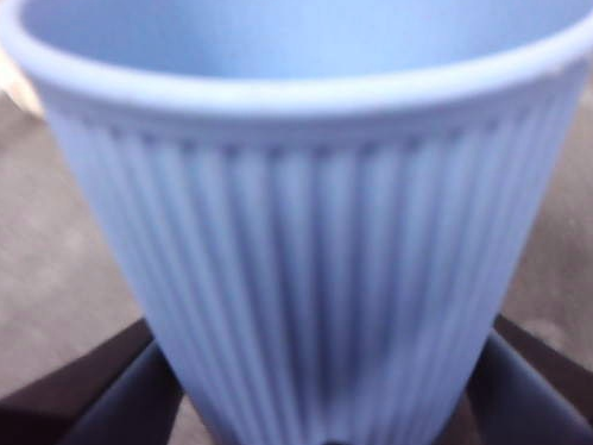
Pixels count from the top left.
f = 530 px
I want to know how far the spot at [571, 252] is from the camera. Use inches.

6.9

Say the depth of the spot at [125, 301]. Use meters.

0.177

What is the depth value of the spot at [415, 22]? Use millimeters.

98

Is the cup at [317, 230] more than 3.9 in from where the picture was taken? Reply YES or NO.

NO.

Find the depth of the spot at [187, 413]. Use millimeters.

146

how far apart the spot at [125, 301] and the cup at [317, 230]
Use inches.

5.4

